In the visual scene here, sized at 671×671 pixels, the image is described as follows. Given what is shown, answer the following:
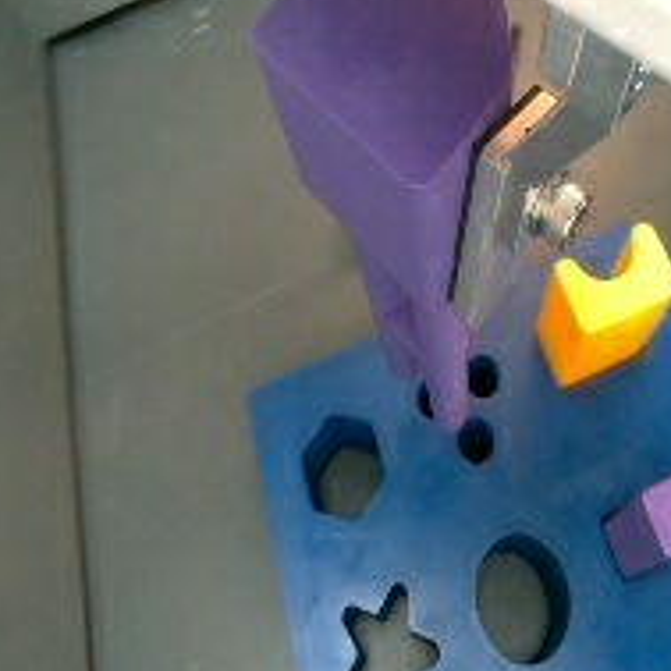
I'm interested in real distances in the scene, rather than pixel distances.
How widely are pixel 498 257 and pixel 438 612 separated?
0.551 feet

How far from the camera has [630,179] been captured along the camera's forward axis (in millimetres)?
371

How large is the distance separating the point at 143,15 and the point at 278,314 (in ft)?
0.865

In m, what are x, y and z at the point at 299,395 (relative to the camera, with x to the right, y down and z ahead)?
(-0.019, 0.024, 0.301)

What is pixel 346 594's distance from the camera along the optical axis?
26.6cm

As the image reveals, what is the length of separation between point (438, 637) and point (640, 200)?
0.852 feet

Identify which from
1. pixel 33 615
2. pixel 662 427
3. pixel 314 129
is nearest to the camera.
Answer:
pixel 314 129

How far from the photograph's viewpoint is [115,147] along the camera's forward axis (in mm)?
443

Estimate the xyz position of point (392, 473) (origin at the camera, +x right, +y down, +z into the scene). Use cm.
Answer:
(2.9, 5.2, 28.1)

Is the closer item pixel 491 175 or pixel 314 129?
pixel 491 175

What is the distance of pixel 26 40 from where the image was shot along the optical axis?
46.8cm

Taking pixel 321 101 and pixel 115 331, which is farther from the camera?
pixel 115 331

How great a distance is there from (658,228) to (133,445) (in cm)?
35.9

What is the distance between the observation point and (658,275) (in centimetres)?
24.1

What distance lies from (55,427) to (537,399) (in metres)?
0.290

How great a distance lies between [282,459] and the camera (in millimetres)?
291

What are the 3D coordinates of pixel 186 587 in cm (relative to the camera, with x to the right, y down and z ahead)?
(-8.6, 10.9, 32.8)

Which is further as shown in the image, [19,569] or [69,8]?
[69,8]

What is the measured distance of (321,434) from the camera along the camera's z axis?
30.1 centimetres

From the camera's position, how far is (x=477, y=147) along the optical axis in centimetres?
11.8

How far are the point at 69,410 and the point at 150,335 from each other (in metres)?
0.062

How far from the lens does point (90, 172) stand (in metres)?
0.439

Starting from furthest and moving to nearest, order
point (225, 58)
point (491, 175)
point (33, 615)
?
point (225, 58), point (33, 615), point (491, 175)
